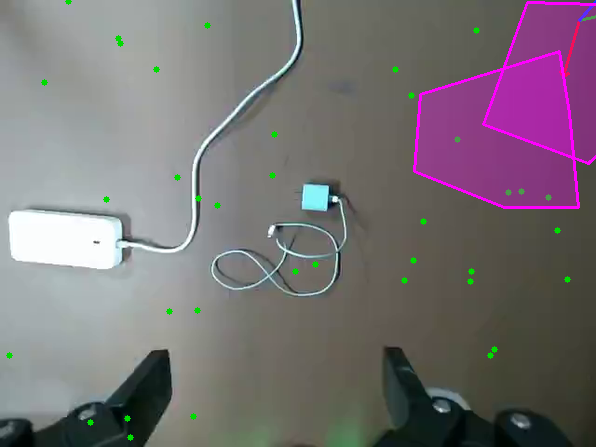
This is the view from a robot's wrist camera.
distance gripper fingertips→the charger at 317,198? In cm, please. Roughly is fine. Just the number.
45

